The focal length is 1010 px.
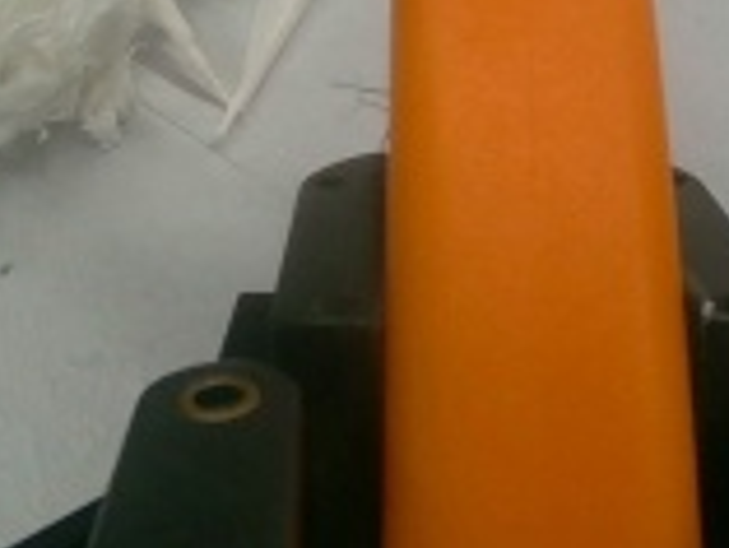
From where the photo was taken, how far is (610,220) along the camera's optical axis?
0.077 m

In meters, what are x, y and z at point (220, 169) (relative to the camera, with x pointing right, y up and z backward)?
(-0.030, 0.023, -0.216)

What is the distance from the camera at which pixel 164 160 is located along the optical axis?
0.716 ft

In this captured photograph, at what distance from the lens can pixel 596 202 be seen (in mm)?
77

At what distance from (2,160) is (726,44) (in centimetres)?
16.4

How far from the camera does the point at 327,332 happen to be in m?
0.077

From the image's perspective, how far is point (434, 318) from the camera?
7.6cm

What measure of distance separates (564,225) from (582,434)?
0.016 meters

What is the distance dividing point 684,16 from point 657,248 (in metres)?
0.173

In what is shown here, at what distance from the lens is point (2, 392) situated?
19.1cm

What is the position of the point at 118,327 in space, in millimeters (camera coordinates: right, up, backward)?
(-47, -10, -197)

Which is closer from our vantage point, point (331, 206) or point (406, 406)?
point (406, 406)

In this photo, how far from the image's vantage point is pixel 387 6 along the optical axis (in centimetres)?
24.0

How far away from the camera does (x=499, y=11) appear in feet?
0.273

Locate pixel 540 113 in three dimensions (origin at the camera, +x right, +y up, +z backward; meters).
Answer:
(0.014, 0.013, -0.080)

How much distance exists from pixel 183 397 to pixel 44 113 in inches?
5.94

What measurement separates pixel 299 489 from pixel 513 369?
19mm

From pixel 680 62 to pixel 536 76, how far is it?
0.156m

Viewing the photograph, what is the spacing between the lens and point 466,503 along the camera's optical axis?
7.2cm
